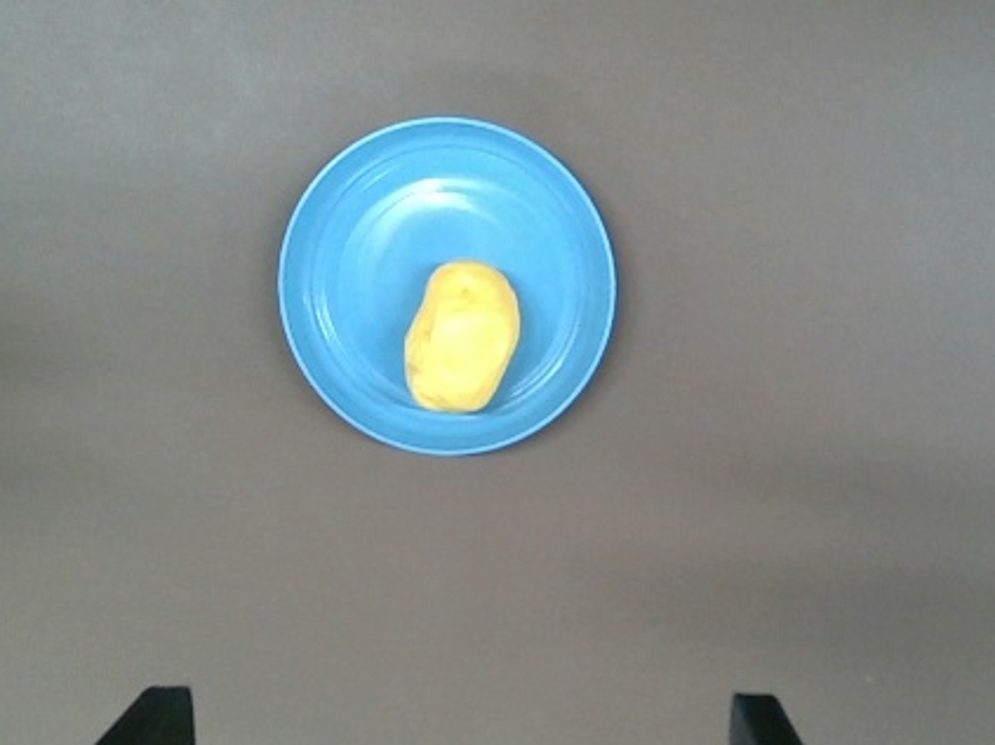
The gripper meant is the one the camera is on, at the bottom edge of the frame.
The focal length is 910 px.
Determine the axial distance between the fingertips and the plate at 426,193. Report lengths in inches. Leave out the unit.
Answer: 15.3
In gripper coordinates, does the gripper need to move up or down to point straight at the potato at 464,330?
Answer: up
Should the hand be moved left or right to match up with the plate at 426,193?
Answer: left
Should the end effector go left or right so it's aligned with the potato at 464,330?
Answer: left
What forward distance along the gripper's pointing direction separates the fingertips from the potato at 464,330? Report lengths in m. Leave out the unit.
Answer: 0.354
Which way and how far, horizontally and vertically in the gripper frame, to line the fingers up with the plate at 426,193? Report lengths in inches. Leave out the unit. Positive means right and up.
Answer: -1.8, 4.9
